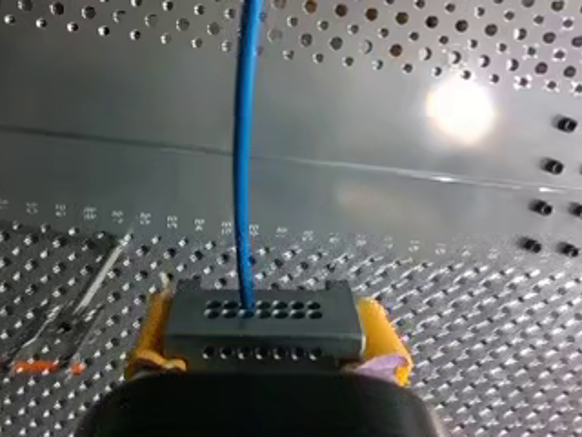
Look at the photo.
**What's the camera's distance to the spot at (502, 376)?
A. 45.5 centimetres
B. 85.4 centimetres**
A. 45.5 centimetres

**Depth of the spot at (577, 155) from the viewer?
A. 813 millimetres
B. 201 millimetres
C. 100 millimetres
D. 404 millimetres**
D. 404 millimetres

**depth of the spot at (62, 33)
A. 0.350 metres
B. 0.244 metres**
A. 0.350 metres

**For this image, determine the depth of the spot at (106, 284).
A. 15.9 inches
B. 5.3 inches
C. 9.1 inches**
A. 15.9 inches

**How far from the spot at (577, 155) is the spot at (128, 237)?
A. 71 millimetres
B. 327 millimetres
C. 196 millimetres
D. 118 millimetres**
B. 327 millimetres

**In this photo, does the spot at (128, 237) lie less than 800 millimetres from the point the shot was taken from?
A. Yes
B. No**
A. Yes

